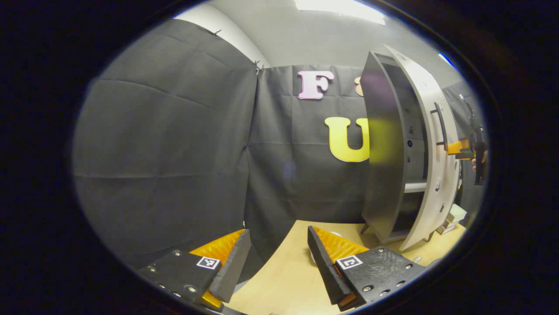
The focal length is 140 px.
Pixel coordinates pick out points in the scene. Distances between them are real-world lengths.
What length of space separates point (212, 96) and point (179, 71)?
11.35 inches

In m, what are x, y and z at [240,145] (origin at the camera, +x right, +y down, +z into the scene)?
(-0.258, -0.103, 0.899)

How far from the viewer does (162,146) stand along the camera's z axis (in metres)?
0.431

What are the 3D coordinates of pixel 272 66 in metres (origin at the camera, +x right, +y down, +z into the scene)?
(-0.146, -2.339, 2.481)

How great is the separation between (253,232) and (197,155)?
2.667 ft

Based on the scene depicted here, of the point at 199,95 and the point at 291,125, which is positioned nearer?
the point at 199,95

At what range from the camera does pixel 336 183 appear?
0.828 meters

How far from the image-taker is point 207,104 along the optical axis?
64.6cm

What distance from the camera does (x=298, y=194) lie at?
2.942ft

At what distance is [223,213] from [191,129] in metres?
0.562

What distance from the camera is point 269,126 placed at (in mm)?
961

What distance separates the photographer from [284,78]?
1.010 meters

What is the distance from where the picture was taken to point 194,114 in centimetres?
57.7

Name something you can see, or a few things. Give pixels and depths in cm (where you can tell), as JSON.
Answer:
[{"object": "cabinet", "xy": [384, 144], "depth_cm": 44.6}, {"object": "desk", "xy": [279, 271]}]

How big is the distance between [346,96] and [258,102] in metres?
0.682

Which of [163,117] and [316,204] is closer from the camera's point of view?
[163,117]

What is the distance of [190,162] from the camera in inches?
22.34

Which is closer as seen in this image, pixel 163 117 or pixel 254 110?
pixel 163 117
